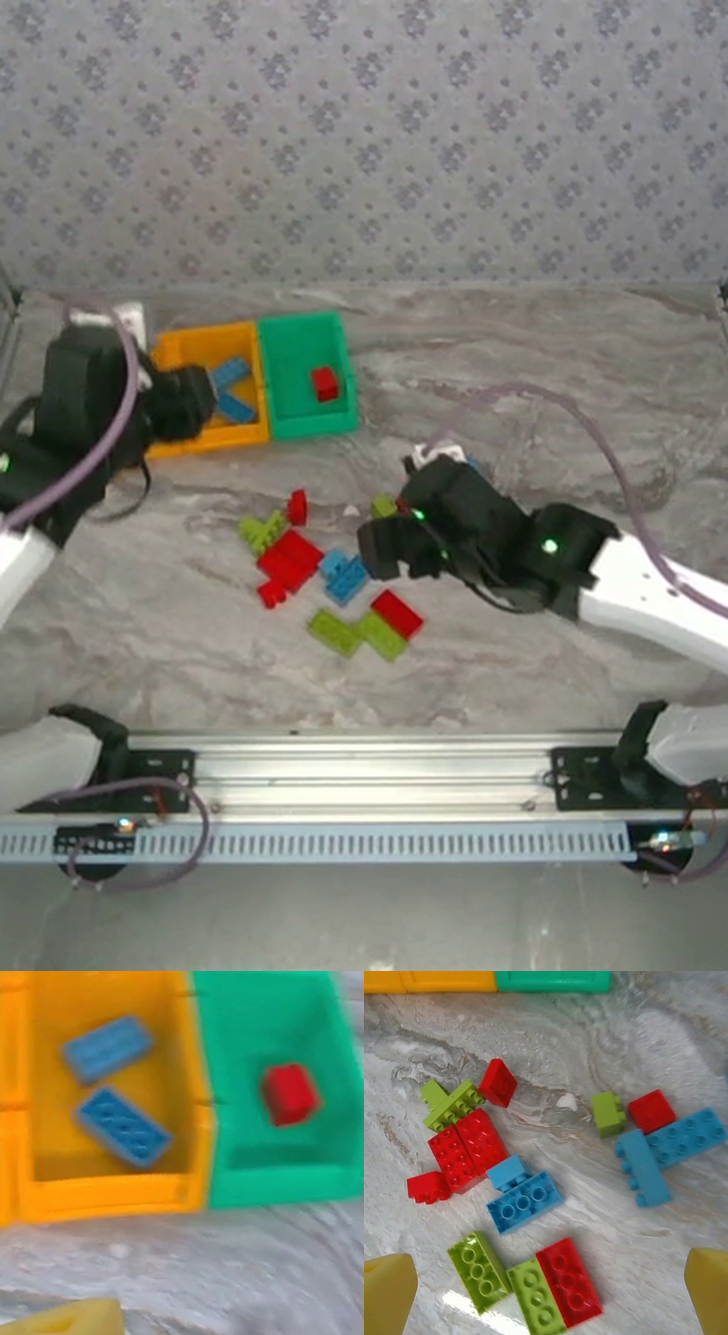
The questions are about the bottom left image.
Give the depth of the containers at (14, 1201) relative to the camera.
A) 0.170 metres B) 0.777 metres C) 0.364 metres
C

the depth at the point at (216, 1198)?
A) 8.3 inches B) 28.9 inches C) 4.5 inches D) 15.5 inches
D

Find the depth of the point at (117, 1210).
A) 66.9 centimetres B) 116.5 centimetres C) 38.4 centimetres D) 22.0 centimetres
C

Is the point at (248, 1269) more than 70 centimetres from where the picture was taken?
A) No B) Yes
A

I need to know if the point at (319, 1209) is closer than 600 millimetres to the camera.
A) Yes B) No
A

